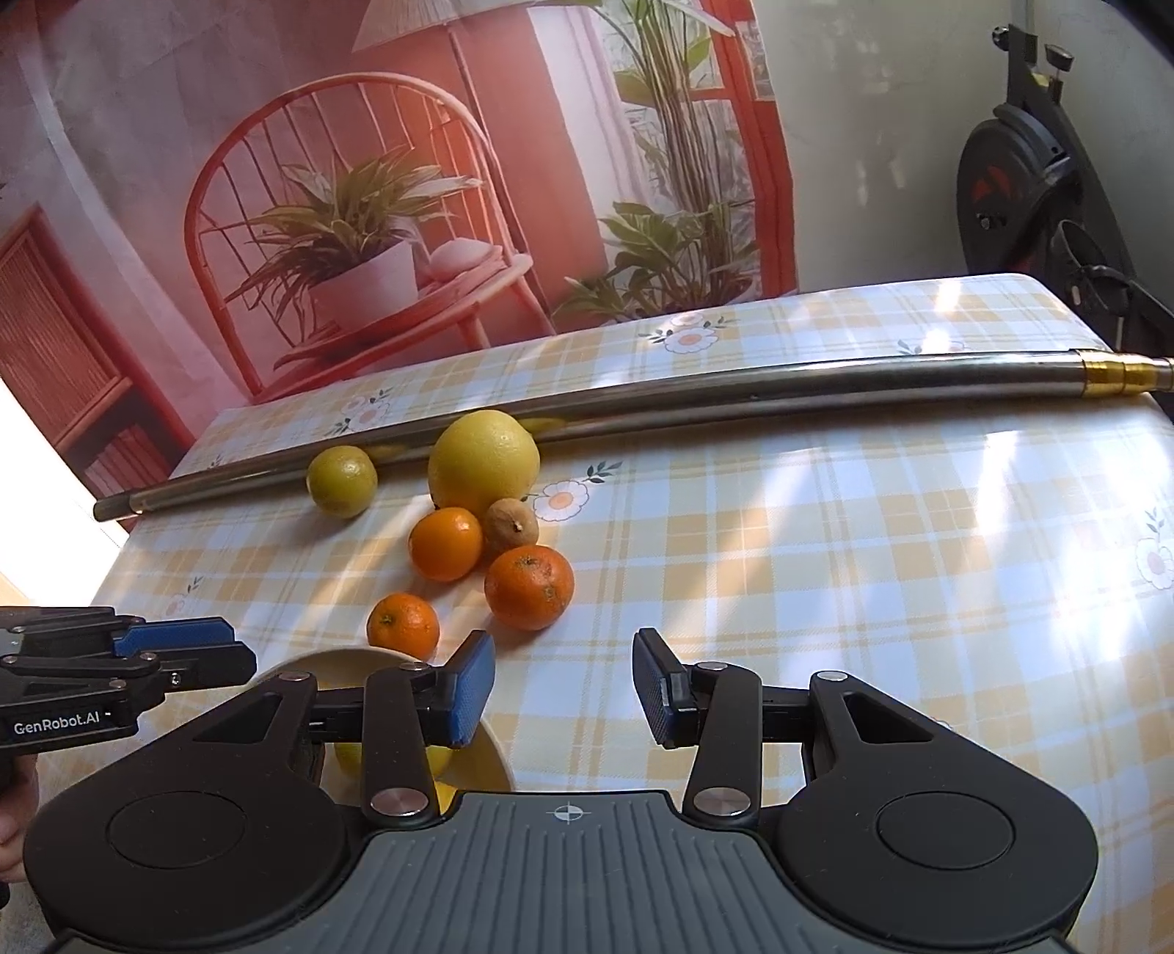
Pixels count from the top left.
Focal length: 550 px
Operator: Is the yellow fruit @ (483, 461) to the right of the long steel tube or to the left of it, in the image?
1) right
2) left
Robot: 2
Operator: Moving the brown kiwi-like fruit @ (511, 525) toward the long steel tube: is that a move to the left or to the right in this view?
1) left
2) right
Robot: 2
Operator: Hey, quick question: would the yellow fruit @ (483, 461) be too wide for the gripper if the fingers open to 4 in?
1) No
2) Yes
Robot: 1
